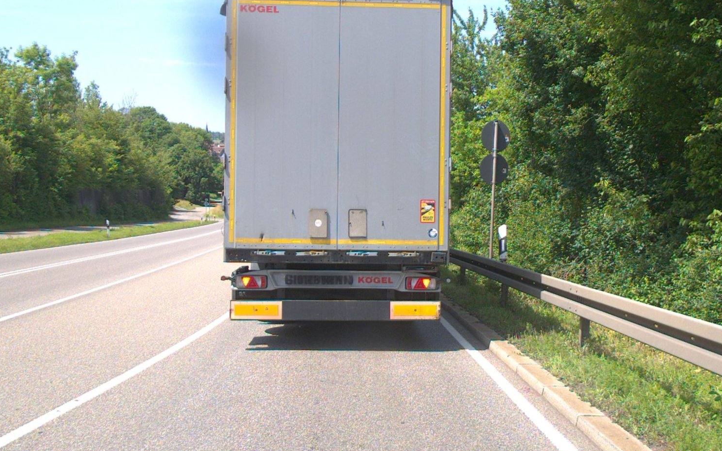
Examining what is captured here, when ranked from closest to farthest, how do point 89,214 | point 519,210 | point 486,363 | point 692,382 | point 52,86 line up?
point 692,382
point 486,363
point 519,210
point 52,86
point 89,214

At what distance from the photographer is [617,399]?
6167 millimetres

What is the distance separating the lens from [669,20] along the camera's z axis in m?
11.4

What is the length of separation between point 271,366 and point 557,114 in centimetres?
957

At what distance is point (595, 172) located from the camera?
52.5ft

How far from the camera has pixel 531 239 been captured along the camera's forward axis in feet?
61.1

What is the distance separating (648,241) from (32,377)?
37.0ft

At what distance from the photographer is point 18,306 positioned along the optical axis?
41.8 ft

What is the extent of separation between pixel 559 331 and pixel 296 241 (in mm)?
3098

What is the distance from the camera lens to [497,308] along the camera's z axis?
11690mm

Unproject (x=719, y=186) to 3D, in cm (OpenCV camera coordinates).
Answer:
(539, -55, 1174)

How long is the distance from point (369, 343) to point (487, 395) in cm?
273

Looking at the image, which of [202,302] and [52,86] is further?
[52,86]

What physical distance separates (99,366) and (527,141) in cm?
1555

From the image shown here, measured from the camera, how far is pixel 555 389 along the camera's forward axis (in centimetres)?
662

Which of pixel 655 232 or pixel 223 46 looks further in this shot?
pixel 655 232

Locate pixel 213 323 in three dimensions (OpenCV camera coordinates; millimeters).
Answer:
(-2054, 1293, 11029)

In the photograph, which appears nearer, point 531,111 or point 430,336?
point 430,336

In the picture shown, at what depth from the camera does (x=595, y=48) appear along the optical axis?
16106 mm

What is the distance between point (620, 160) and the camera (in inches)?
599

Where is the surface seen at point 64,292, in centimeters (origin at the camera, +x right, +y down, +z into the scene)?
(-557, 121, 1491)

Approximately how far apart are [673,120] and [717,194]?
1.56 m

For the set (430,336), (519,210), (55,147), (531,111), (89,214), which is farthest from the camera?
(89,214)
